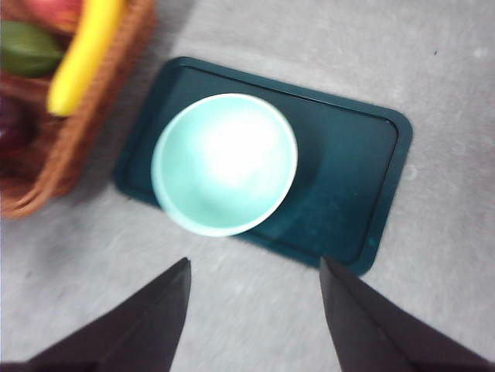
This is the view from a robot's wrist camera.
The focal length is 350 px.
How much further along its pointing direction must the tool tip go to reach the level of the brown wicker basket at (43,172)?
18.5 centimetres
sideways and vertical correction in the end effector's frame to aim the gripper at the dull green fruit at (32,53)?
left: 22.6 centimetres, up: 6.8 centimetres
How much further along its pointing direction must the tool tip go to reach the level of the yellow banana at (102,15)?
28.0 centimetres
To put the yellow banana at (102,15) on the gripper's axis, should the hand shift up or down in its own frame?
up
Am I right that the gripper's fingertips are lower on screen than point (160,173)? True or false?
true
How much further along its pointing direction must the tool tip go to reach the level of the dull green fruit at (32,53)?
27.6 centimetres
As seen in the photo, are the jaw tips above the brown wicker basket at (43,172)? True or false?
false
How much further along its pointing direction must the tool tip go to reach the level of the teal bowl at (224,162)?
22.5 centimetres
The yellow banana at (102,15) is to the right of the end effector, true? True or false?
false
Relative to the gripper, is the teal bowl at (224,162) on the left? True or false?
true
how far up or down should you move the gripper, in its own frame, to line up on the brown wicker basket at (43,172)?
down: 2.8 centimetres
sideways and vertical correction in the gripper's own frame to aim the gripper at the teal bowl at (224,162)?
left: 2.9 centimetres, down: 3.2 centimetres
